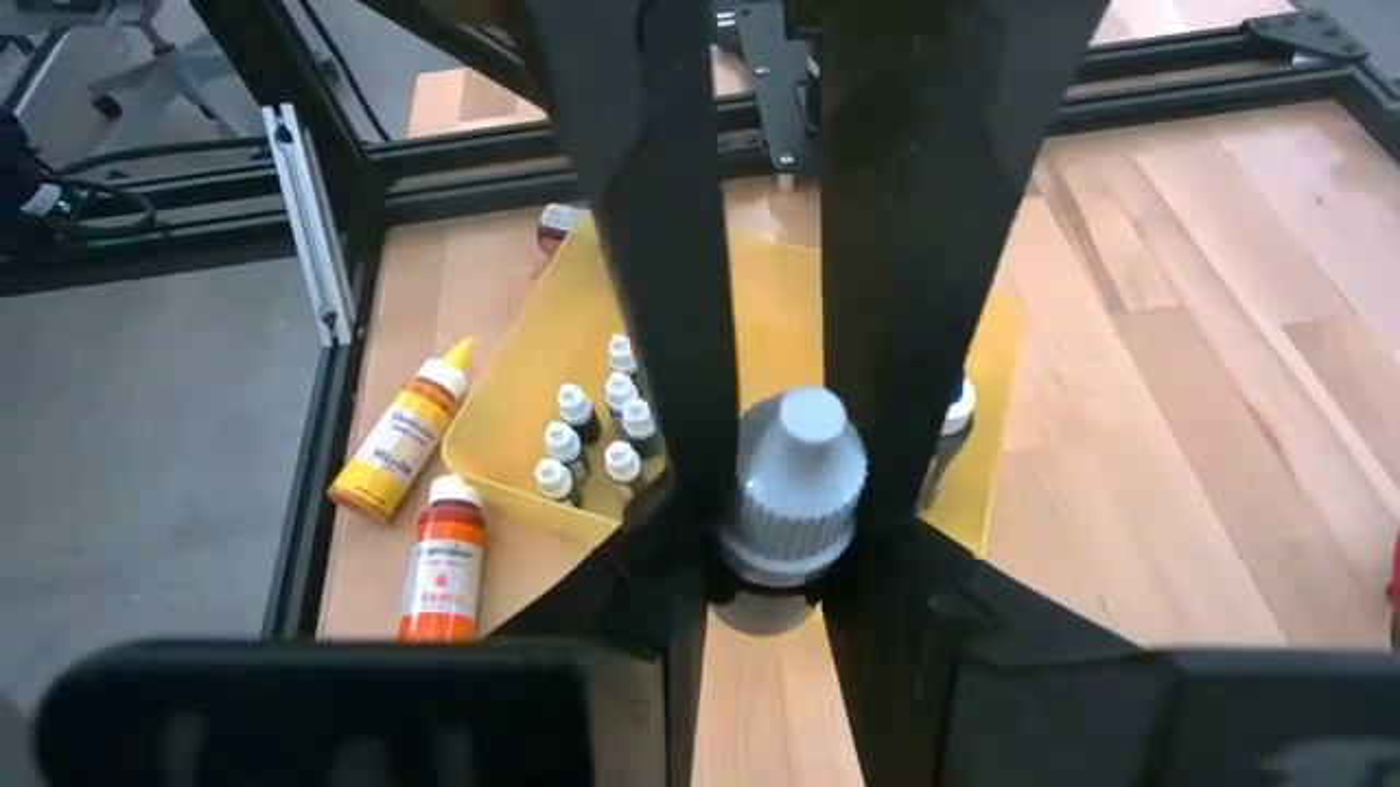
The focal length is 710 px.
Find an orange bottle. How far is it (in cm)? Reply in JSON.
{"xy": [449, 549], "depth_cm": 34.9}
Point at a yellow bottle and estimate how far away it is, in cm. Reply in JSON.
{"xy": [377, 477], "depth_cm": 38.0}
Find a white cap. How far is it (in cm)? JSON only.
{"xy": [620, 455], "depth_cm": 36.0}
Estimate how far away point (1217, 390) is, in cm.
40.0
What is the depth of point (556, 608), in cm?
6.4
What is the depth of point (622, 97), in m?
0.06
